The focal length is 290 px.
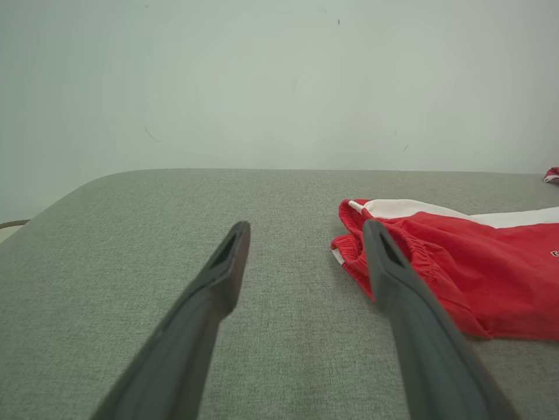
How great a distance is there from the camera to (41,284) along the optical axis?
24.8cm

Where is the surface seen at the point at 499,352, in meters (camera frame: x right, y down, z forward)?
(0.151, 0.099, 0.182)

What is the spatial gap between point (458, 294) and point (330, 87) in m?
0.459

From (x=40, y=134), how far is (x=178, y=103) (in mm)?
291

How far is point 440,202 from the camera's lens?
0.339 metres

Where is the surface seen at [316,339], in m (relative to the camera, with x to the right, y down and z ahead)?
(0.025, 0.088, 0.195)

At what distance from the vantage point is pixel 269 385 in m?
0.175

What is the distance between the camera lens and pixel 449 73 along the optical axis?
52.2 centimetres

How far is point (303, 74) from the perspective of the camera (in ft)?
1.732

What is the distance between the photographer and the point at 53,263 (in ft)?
0.881

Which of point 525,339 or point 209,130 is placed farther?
point 209,130

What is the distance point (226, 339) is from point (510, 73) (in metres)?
0.696

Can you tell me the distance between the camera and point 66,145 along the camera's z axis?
595mm

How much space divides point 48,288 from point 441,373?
292 millimetres

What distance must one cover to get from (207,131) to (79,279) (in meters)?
0.395

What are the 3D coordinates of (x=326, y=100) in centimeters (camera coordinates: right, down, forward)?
(9.2, -21.5, 54.8)

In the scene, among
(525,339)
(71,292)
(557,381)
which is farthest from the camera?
(71,292)

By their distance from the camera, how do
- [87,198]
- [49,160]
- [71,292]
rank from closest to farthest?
[71,292] → [87,198] → [49,160]

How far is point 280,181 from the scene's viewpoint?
39.8cm

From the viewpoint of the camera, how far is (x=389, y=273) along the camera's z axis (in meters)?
0.078

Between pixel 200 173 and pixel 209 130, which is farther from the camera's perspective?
pixel 209 130

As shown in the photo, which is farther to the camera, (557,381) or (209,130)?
(209,130)

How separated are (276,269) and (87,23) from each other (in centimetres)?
55.9
